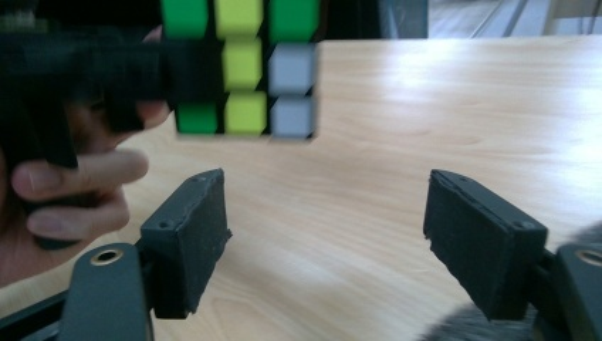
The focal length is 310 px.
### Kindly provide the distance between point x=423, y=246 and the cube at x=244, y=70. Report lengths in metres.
roughly 0.153 m

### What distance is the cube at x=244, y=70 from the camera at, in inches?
roughly 4.6 in

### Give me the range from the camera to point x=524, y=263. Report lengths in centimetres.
roughly 6.7 cm

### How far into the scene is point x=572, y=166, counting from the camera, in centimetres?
roughly 21.6 cm

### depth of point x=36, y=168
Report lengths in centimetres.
roughly 14.0 cm

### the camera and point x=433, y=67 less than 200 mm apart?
nope

